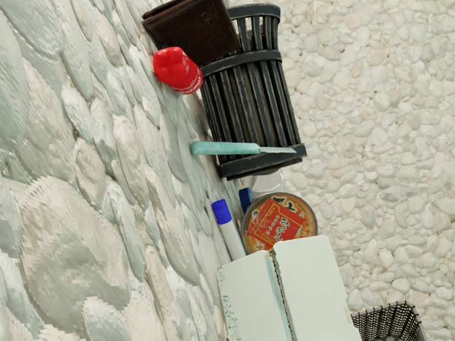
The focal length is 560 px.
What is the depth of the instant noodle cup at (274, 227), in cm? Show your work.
Edges: (242, 235), (314, 213)
Physical size ≈ 12.7 cm
Apparent size = √((314 − 242)² + (235 − 213)²) = 75 px
Depth = focal length × physical size / apparent size = 560 × 12.7 / 75 = 94.8 cm
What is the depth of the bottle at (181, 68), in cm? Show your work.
Edges: (156, 51), (195, 92)
Physical size ≈ 6.9 cm
Apparent size = √((195 − 156)² + (92 − 51)²) = 57 px
Depth = focal length × physical size / apparent size = 560 × 6.9 / 57 = 67.8 cm
